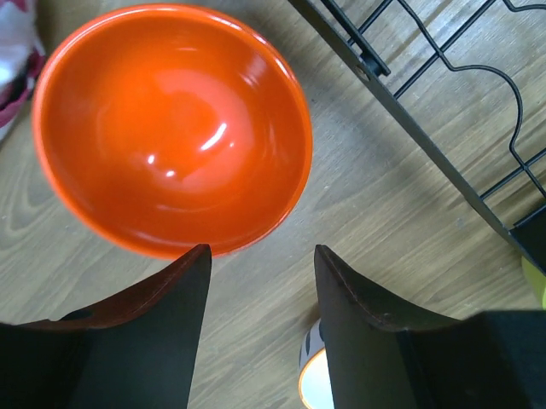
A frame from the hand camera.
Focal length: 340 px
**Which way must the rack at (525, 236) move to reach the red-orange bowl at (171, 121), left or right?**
Left.

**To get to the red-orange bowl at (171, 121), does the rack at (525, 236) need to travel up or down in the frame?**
Up.

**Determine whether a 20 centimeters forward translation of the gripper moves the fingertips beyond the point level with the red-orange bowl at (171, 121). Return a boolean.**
True

